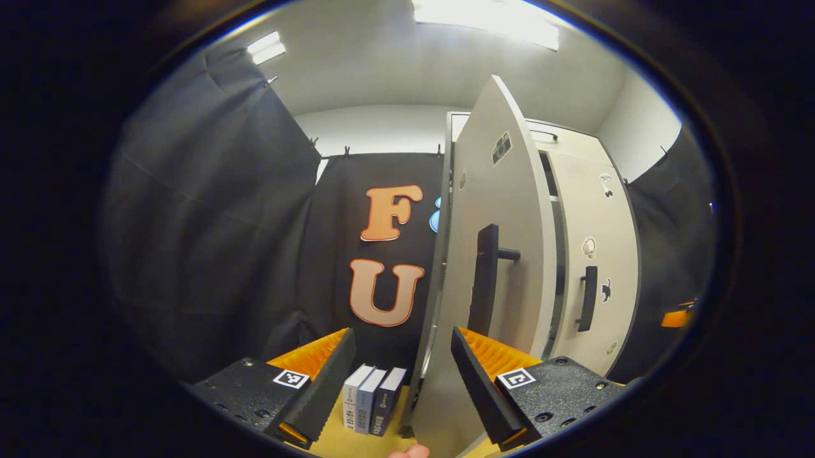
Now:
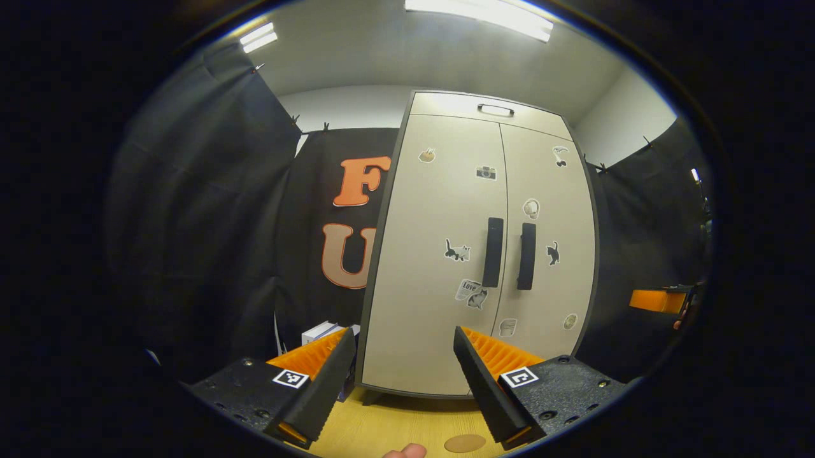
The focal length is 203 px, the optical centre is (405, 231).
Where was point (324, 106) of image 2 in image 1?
[343, 128]
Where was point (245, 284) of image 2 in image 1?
[266, 322]
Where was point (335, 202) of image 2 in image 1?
[362, 236]
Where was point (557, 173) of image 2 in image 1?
[606, 205]
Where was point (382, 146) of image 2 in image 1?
[410, 174]
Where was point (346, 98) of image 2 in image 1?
[363, 120]
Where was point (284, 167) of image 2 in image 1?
[304, 196]
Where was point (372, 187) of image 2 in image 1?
[402, 220]
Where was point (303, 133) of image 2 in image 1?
[323, 158]
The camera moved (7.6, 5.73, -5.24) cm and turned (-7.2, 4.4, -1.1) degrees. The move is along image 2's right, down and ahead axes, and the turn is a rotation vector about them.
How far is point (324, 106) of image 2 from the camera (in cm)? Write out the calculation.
Match in image 1: (343, 128)
Lens distortion: too large to triangulate
Depth ~ 150.1 cm
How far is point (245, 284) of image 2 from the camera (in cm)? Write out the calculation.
Match in image 1: (266, 322)
Lens distortion: too large to triangulate
Depth ~ 56.0 cm
